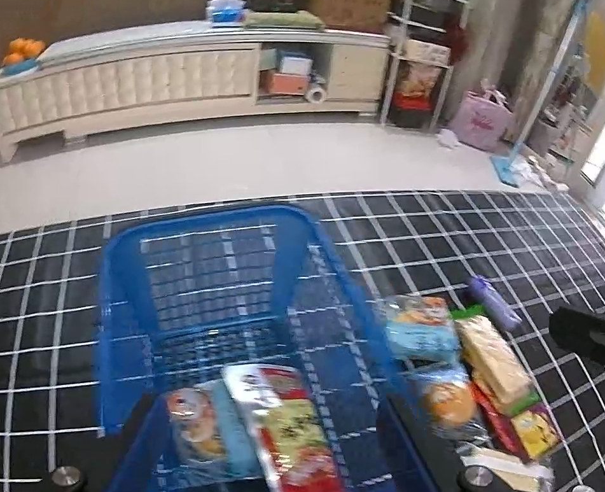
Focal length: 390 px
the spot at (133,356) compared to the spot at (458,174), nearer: The spot at (133,356)
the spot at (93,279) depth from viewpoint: 40 centimetres
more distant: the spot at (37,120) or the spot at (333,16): The spot at (333,16)
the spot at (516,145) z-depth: 164 centimetres
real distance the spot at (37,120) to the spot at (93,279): 133 centimetres
